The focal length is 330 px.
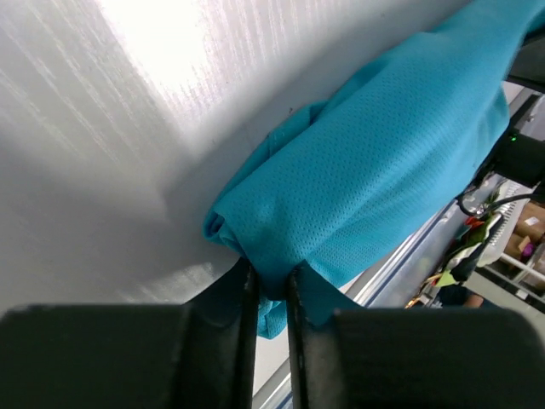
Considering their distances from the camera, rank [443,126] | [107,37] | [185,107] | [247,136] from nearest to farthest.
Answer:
[107,37]
[185,107]
[247,136]
[443,126]

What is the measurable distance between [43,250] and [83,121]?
33 millimetres

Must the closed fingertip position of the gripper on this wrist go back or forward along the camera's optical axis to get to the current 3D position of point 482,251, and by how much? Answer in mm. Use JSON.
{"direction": "forward", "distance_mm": 623}

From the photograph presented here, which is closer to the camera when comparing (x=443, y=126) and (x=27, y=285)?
(x=27, y=285)

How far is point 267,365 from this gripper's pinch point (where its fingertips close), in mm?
155

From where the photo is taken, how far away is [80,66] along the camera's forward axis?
6.4 centimetres

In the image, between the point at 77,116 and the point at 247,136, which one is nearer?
the point at 77,116

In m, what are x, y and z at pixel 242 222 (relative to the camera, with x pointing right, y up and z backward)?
(-0.010, -0.007, -0.110)

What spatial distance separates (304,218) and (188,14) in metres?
0.07

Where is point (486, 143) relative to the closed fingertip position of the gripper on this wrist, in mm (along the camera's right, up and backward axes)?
(123, 51, -36)

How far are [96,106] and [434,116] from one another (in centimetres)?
11.4

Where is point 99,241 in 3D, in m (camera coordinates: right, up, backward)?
(-0.046, -0.010, -0.088)

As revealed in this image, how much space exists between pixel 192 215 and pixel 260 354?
0.16 m

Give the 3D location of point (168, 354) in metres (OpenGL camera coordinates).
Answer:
(-0.011, -0.016, -0.034)

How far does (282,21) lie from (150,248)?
78 mm

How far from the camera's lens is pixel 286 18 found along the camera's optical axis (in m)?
0.09

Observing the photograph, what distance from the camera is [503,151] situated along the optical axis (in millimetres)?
454

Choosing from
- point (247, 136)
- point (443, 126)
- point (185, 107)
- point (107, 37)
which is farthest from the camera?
point (443, 126)

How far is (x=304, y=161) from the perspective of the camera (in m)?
0.12

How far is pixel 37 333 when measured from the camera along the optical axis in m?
0.03

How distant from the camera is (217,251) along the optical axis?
0.428 ft

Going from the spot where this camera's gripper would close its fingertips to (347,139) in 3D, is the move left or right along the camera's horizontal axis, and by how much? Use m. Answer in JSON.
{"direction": "right", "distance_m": 0.028}

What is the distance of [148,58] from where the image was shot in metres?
0.07

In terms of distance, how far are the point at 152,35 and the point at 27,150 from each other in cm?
3.5

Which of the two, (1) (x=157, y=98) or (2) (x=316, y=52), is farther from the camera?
(2) (x=316, y=52)

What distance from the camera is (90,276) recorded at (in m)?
0.09

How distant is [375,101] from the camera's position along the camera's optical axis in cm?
12.2
